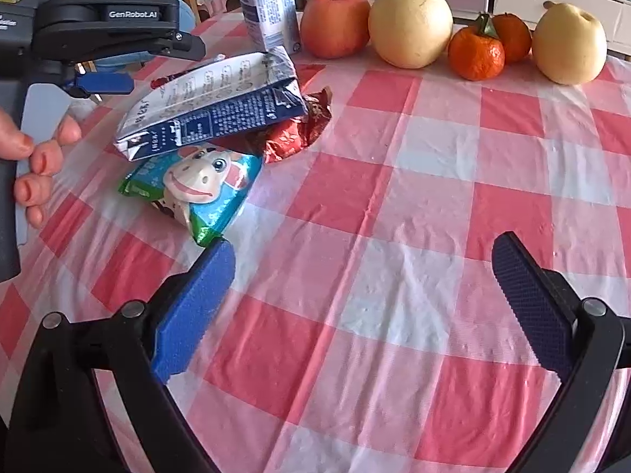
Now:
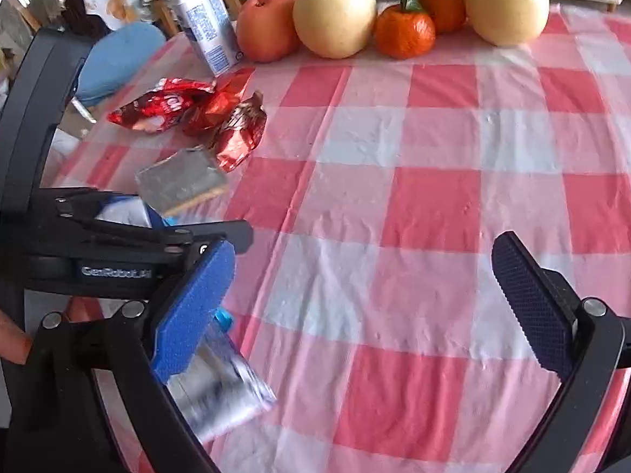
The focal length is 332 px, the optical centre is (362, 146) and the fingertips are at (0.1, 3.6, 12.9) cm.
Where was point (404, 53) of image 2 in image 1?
[476, 74]
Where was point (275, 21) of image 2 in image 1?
[350, 19]
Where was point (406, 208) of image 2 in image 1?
[488, 222]
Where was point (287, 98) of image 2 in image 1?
[355, 98]
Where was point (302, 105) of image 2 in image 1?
[372, 107]
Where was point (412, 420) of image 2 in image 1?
[495, 429]
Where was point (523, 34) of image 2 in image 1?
[584, 75]
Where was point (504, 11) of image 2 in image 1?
[572, 51]
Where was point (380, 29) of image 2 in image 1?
[456, 47]
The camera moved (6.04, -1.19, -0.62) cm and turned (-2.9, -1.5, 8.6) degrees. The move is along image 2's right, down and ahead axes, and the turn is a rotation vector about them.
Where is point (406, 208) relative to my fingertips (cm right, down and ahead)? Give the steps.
Match in image 1: (488, 222)
Lens distortion: too large to triangulate
Depth ≈ 19.3 cm
Right of the camera = (x - centre x) * depth / focal length = (406 - 362) * 19.3 / 332 = 2.6 cm
Down from the camera = (y - centre y) * depth / focal length = (208 - 146) * 19.3 / 332 = 3.6 cm
Offset = (right, down, depth) - fingertips = (2.6, 3.6, 19.3) - (0.1, 3.6, 12.9) = (2.5, 0.0, 6.4) cm
Is that point where the fingertips would close? no
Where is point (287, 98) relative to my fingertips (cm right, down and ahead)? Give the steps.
Match in image 1: (355, 98)
Lens distortion: small
With the camera's turn undone = (355, 98) rotated by (2.9, 1.5, -8.6) degrees = (355, 82)
Shift in x = 355 - 287 = 68 px
Pixels from centre = 355 - 362 = -7 px
Depth = (focal length * move right - pixels from centre * move ahead) / shift = (332 * 6.04 - (-7) * (-0.62)) / 68 = (2005.28 - 4.34) / 68 = 2000.94 / 68 = 29.4 cm
Right of the camera ≈ -6.9 cm
Down from the camera ≈ -4.4 cm
Offset = (right, down, depth) - fingertips = (-6.9, -4.4, 29.4) - (0.1, 3.6, 12.9) = (-7.0, -8.0, 16.5) cm
Is that point where the fingertips would close? no
